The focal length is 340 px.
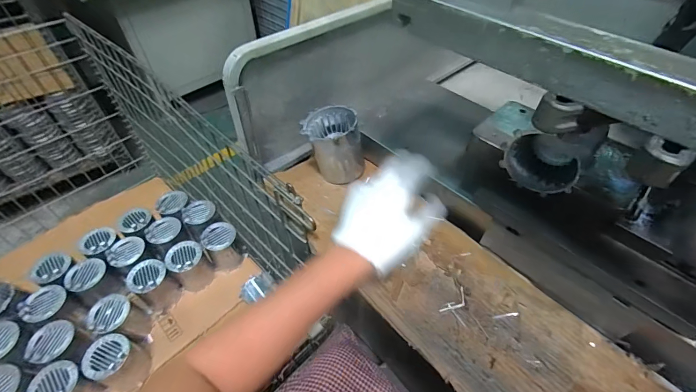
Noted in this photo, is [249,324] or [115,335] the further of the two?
[115,335]

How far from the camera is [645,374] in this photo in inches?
16.42

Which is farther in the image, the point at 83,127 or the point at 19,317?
the point at 83,127

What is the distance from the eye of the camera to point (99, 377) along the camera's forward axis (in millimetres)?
675

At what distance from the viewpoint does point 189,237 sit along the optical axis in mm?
899

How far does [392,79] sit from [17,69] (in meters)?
1.189

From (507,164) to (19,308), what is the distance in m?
1.033

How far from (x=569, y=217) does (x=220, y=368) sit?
44.6 cm

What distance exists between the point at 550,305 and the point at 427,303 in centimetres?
17.3

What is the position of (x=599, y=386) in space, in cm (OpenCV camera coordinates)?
(30.2, 22.8, 40.4)

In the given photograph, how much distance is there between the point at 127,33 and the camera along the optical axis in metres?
1.556

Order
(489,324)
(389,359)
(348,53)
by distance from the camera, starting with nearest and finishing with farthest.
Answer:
(489,324), (348,53), (389,359)

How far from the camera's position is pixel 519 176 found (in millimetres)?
471

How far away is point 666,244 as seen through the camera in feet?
1.339

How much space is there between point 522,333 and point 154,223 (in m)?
0.881

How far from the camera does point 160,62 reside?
178.7 cm

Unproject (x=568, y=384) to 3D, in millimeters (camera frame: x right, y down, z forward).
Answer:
(267, 228, 407)

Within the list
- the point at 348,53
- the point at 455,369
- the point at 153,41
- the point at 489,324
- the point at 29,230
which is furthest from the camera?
the point at 153,41

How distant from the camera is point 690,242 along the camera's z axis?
0.391 meters

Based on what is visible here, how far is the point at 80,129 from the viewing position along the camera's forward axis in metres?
1.375

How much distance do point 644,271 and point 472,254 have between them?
0.203 meters

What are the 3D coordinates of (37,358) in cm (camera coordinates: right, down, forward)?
(-63.8, 33.2, 69.2)
